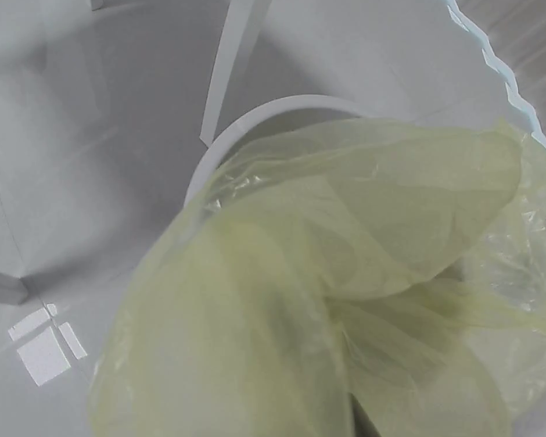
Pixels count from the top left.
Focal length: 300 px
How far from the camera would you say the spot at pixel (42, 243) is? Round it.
34 centimetres
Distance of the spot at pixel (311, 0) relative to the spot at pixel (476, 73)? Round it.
65 centimetres
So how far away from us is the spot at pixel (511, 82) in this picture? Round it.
92 centimetres
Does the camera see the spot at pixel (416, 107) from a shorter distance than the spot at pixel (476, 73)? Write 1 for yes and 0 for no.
1
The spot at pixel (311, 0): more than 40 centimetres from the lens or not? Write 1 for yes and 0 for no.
1
